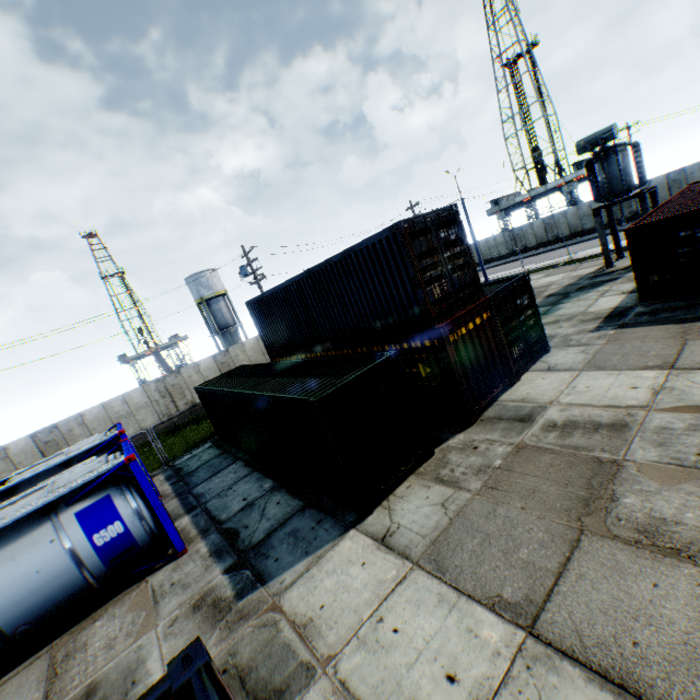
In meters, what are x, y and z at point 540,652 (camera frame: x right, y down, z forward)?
(2.36, 3.75, 4.34)

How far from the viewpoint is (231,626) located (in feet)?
21.3

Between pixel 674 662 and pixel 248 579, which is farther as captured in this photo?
pixel 248 579

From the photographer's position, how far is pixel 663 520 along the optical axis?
5.32 m

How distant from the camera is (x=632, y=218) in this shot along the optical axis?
3488cm

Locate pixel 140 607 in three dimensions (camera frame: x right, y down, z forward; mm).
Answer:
(-4755, 5847, 7945)

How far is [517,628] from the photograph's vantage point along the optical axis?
4.68 meters

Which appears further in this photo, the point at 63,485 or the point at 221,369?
the point at 221,369

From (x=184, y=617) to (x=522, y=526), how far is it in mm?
6908

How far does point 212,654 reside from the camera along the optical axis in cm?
607

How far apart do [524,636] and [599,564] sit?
155 centimetres

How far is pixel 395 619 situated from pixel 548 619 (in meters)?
2.17

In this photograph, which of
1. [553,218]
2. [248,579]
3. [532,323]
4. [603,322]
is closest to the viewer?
[248,579]

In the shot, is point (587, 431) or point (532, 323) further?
point (532, 323)

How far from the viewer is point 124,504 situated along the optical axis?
8680mm

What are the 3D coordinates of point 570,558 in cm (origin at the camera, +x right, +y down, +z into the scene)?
(334, 316, 530)

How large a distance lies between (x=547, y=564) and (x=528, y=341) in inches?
326

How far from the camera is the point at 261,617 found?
6.42m

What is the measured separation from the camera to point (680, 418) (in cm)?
718

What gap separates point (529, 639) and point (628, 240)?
14.6m

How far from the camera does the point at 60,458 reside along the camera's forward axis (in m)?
12.5

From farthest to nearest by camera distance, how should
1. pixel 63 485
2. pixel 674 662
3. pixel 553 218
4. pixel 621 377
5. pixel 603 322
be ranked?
1. pixel 553 218
2. pixel 603 322
3. pixel 621 377
4. pixel 63 485
5. pixel 674 662

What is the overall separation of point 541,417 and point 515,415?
0.70 meters
